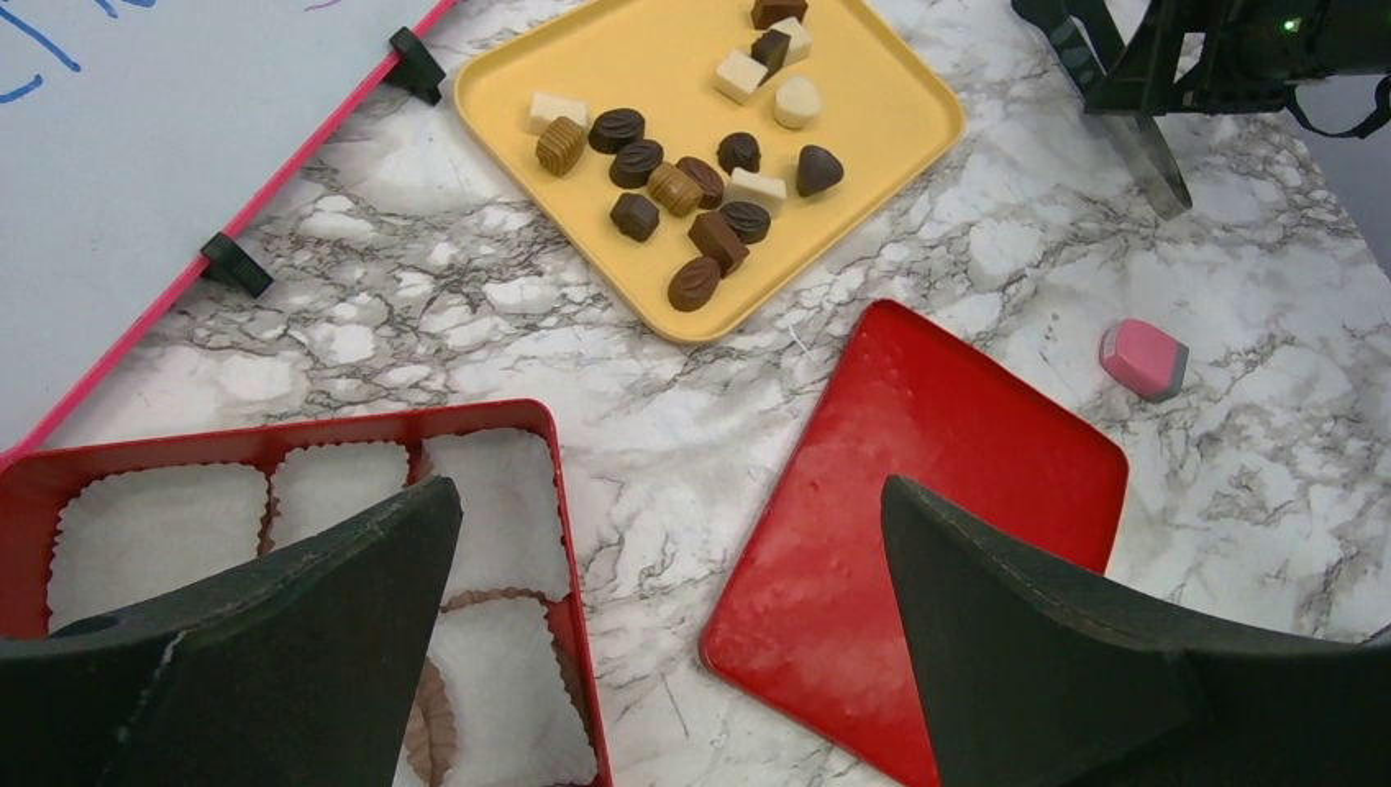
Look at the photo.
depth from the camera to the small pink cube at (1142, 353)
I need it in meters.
0.477 m
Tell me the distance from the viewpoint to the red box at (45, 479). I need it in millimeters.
274 mm
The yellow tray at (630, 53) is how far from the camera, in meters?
0.460 m
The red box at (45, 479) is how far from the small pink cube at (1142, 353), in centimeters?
59.3 cm
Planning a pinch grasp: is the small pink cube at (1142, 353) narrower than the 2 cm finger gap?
No
